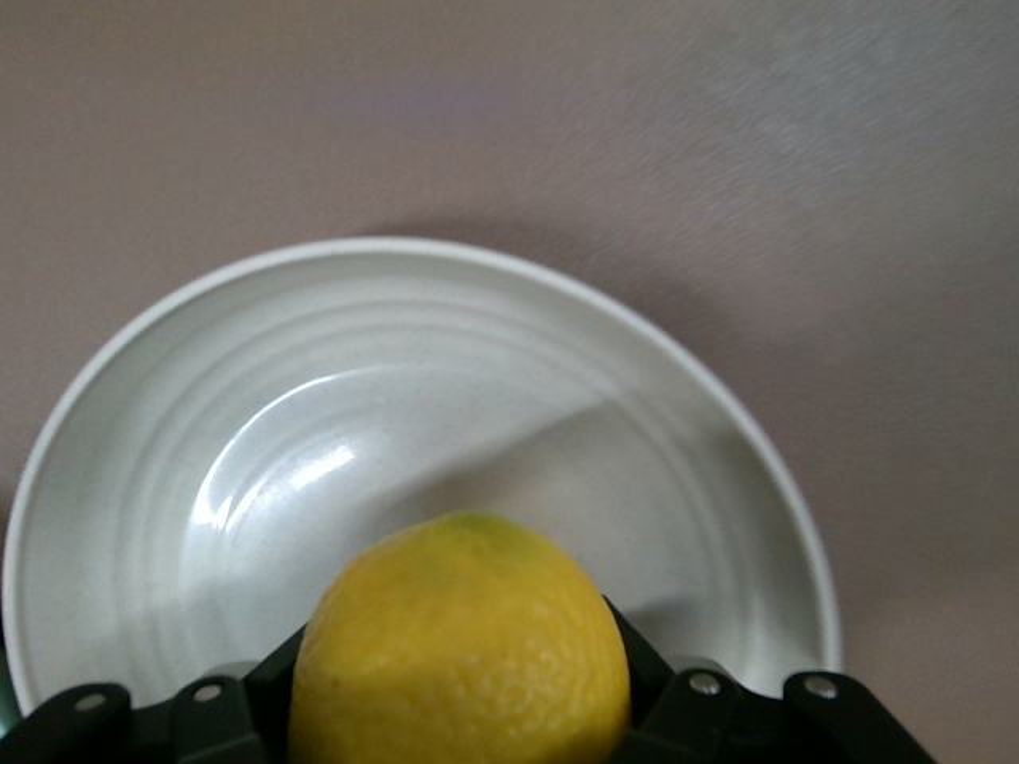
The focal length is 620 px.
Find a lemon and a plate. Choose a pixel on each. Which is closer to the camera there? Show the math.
Lemon: at (462, 643), depth ≈ 9.5 cm
Plate: at (324, 397), depth ≈ 14.6 cm
Depths: 9.5 < 14.6
Closer to the camera: lemon
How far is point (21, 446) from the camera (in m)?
0.169
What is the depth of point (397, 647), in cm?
9.6
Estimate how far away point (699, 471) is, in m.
0.139
